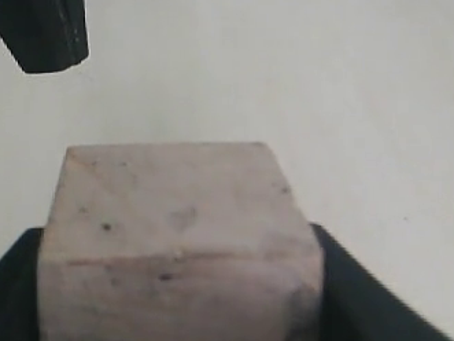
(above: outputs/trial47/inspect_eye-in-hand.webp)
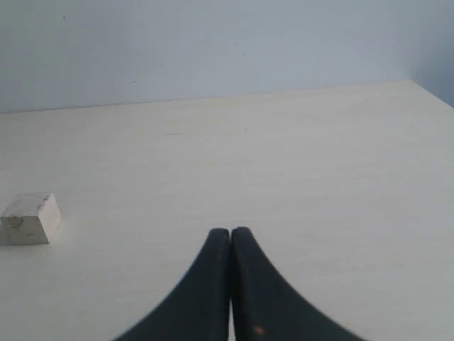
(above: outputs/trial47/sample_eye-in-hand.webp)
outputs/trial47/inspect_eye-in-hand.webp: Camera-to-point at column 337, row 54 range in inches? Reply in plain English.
Close to 22.6 inches.
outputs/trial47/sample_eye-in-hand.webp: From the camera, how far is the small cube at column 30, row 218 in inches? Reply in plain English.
Looks like 14.2 inches.
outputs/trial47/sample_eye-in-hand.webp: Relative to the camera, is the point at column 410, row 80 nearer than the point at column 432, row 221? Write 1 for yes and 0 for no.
0
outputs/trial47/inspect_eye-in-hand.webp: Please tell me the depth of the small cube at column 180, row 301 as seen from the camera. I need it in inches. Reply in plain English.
It's about 3.5 inches away.
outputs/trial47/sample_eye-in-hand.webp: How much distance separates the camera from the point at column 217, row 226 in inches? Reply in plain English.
15.2 inches from the camera.
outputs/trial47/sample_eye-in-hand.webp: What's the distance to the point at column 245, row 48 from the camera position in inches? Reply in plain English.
About 25.0 inches.
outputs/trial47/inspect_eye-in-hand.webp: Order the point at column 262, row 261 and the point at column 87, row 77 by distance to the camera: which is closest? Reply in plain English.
The point at column 262, row 261, by the look of it.
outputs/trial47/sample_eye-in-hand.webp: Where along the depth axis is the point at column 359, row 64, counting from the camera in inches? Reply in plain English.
It's 26.3 inches away.
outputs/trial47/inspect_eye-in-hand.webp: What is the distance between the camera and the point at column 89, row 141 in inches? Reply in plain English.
The depth is 19.0 inches.
